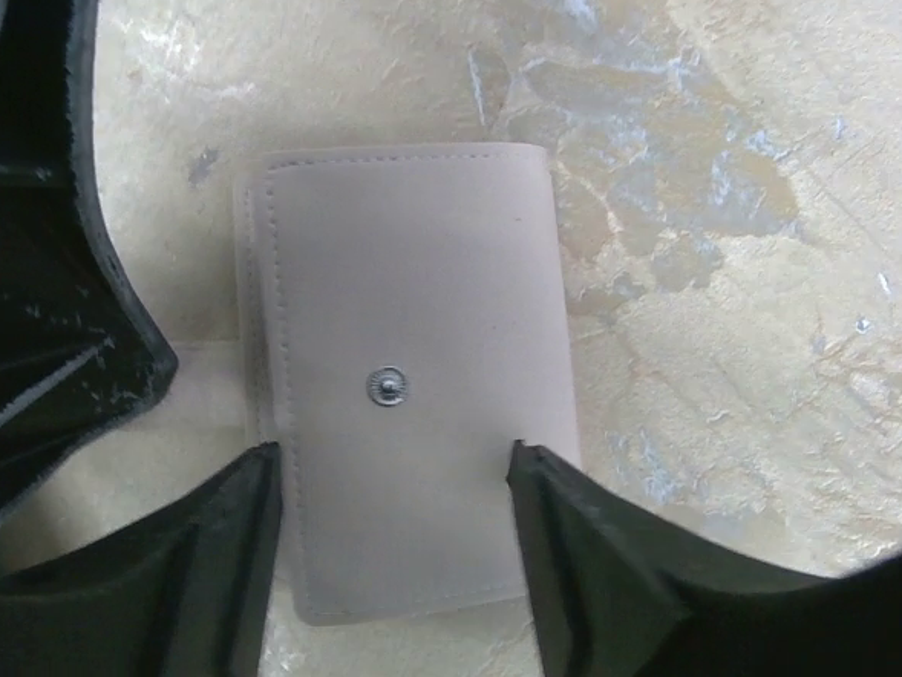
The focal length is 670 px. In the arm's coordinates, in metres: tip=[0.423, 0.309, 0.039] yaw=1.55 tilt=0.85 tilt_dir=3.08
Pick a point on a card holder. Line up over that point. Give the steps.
Card holder: at (403, 316)
Where the gripper would land: (395, 473)
Offset right in the image ≈ 0.001 m
Offset up in the image ≈ 0.038 m
Image right, in the arm's axes = (cos(yaw), sin(yaw)) = (cos(1.55), sin(1.55)) = (0.021, 1.000)
Image up, in the arm's axes = (-sin(yaw), cos(yaw)) = (-1.000, 0.021)
Move = offset right × image right + offset up × image up = 0.001 × (0.021, 1.000) + 0.038 × (-1.000, 0.021) = (-0.038, 0.002) m
New position = tip + move = (0.423, 0.309) + (-0.038, 0.002) = (0.385, 0.311) m
Length of the move = √((-0.038)² + 0.002²) = 0.038 m
Already lined up (within 0.02 m)? 0.038 ≥ 0.02, so no
